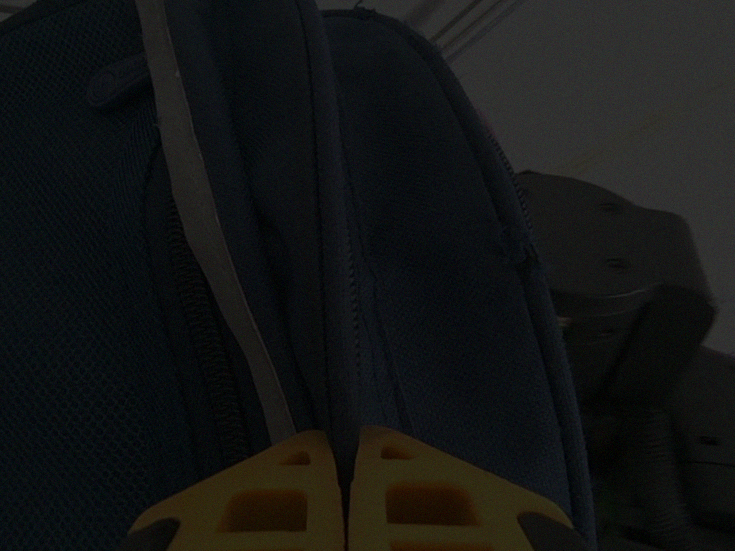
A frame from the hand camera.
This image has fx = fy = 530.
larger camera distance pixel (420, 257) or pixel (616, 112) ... Pixel (616, 112).
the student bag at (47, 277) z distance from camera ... 12.3 centimetres.
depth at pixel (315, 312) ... 9.3 centimetres.
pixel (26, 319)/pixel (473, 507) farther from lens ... Pixel (26, 319).
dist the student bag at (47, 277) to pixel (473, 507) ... 11.0 centimetres.
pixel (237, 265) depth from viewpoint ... 10.9 centimetres.
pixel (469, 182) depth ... 12.1 centimetres.
